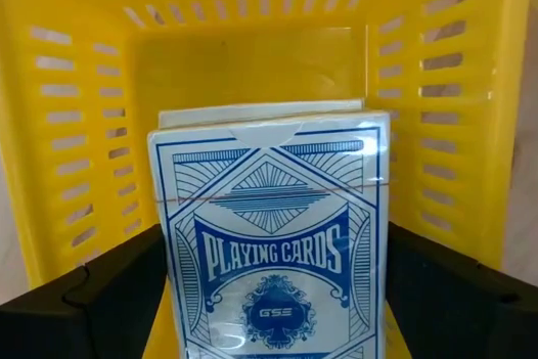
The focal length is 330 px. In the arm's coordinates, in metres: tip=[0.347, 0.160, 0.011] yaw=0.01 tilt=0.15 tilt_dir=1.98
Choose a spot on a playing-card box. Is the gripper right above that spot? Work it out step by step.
Playing-card box: pixel (273, 245)
Where the gripper would land: (269, 235)
Offset right in the picture ≈ 0.000 m
Offset up in the picture ≈ 0.004 m
Picture right, in the arm's axes = (cos(yaw), sin(yaw)) = (cos(0.01), sin(0.01)) = (1.000, 0.010)
Picture up, in the arm's axes = (-sin(yaw), cos(yaw)) = (-0.010, 1.000)
Move = offset right × picture right + offset up × picture up = 0.000 × (1.000, 0.010) + 0.004 × (-0.010, 1.000) = (0.000, 0.004) m
New position = tip + move = (0.347, 0.160) + (0.000, 0.004) = (0.347, 0.164) m
Length of the move = √(0.000² + 0.004²) = 0.004 m
Lined up (within 0.02 m)? 0.004 < 0.02, so yes
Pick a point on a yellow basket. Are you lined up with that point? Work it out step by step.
Yellow basket: pixel (62, 144)
Where the gripper would land: (269, 235)
Offset right in the picture ≈ -0.058 m
Offset up in the picture ≈ 0.032 m
Picture right, in the arm's axes = (cos(yaw), sin(yaw)) = (cos(0.01), sin(0.01)) = (1.000, 0.010)
Picture up, in the arm's axes = (-sin(yaw), cos(yaw)) = (-0.010, 1.000)
Move = offset right × picture right + offset up × picture up = -0.058 × (1.000, 0.010) + 0.032 × (-0.010, 1.000) = (-0.058, 0.031) m
New position = tip + move = (0.347, 0.160) + (-0.058, 0.031) = (0.289, 0.191) m
Length of the move = √((-0.058)² + 0.031²) = 0.066 m
Lined up (within 0.02 m)? 0.066 ≥ 0.02, so no
